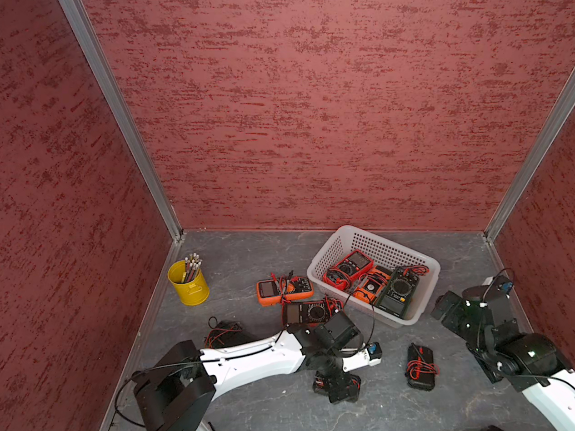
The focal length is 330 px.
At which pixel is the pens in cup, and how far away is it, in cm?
(193, 261), 91.2 cm
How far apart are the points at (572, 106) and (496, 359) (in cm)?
78.7
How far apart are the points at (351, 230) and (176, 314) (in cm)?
61.6
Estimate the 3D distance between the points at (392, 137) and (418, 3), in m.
0.320
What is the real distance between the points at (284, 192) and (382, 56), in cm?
50.2
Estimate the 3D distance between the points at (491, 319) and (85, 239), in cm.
89.0
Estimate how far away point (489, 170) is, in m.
1.068
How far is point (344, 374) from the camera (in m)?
0.725
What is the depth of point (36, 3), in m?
0.656
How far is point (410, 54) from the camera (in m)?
0.801
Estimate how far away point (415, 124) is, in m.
0.942
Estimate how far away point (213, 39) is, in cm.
77.8
